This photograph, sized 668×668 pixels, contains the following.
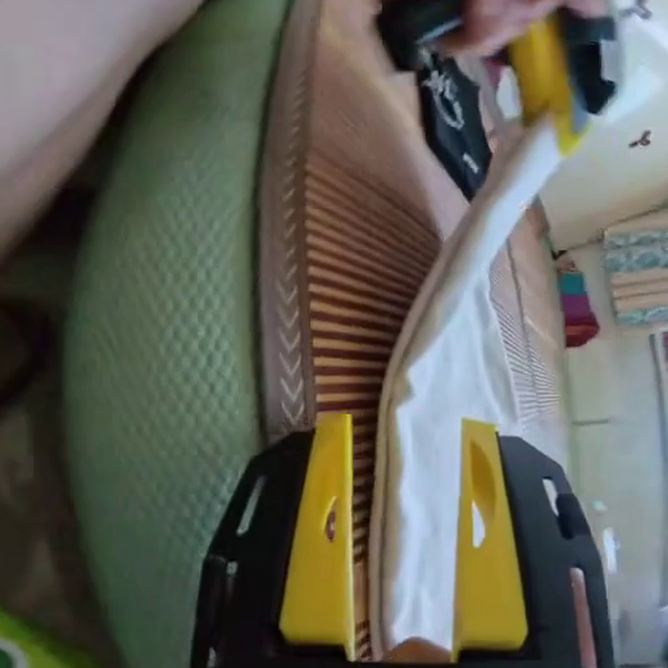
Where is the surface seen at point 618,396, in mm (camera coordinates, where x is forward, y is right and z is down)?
(1904, 1894, 332)

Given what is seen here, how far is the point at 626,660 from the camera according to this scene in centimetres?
128.0

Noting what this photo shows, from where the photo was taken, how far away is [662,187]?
5.044 feet

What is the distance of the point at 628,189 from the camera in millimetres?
1598

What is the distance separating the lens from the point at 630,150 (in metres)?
1.30

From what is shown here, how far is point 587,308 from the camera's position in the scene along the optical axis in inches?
84.20

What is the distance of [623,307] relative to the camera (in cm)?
186.5

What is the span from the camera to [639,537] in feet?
5.11

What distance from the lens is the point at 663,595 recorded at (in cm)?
130.7

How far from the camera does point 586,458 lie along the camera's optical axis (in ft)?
6.35
